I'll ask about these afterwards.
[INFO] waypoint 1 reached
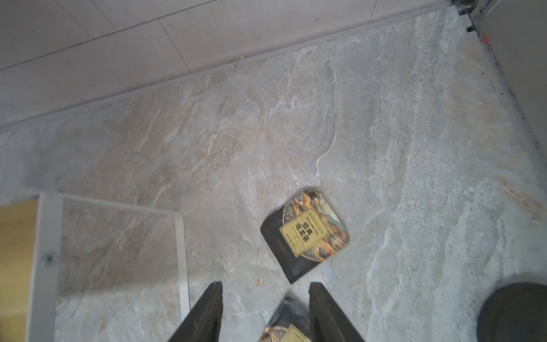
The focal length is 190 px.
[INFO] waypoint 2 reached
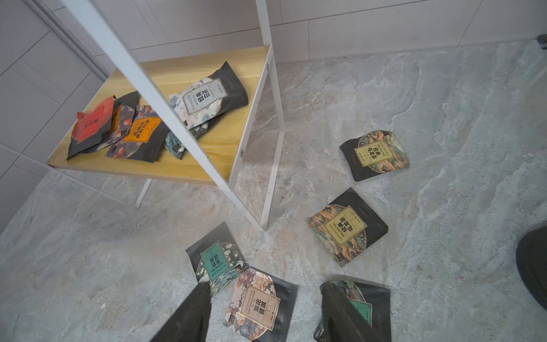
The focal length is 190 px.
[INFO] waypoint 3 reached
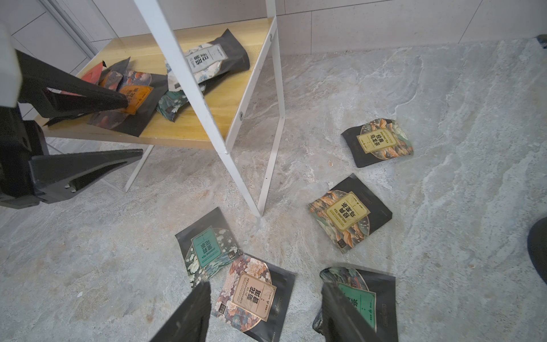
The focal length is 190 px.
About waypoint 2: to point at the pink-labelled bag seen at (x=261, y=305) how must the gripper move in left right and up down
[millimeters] Left 7 mm and down 181 mm.
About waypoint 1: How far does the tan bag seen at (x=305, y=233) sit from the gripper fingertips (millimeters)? 156 mm.
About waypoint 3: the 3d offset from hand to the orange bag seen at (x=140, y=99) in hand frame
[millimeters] Left 143 mm, up 69 mm and forward 169 mm.
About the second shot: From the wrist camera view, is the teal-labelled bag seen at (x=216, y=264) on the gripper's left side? Yep.
